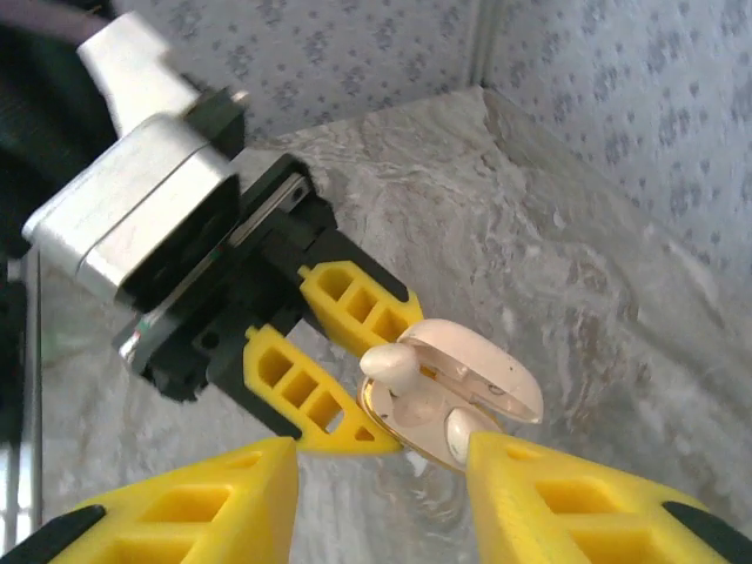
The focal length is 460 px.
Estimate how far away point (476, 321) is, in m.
0.484
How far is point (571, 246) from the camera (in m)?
0.553
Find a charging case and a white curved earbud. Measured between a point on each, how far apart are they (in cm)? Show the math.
Charging case: pixel (468, 373), depth ≈ 15.8 cm
White curved earbud: pixel (393, 364), depth ≈ 15.2 cm
Difference in the image plane ≈ 2.6 cm
Depth difference = 15.8 − 15.2 = 0.6 cm
Distance = √(difference in the image plane² + depth difference²) = √(2.6² + 0.6²) = 2.7 cm
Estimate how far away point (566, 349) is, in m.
0.462
